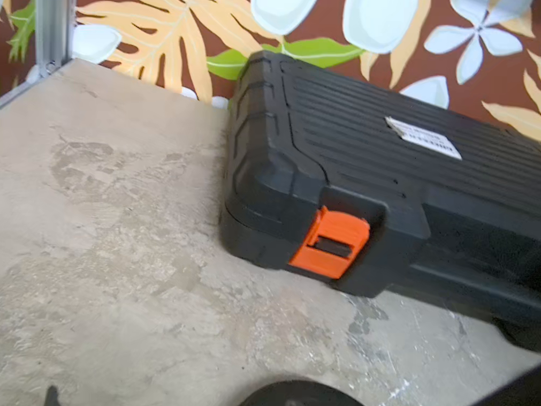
Query: For this image, determine the depth of point 129,354. Answer in inches. Round it.
Result: 7 inches.
Query: camera to point 176,403 distance pls
Answer in inches. Round it.
Result: 7 inches.
Query: What's the camera depth reading for point 476,349? Answer in inches. Round it.
Result: 12 inches.
Query: Work out how much farther point 327,112 lies from the camera than point 368,232 does. Answer in inches. Round it.
Result: 3 inches.
Query: Need depth of point 179,123 from the camera. Answer in inches. Round it.
Result: 16 inches.
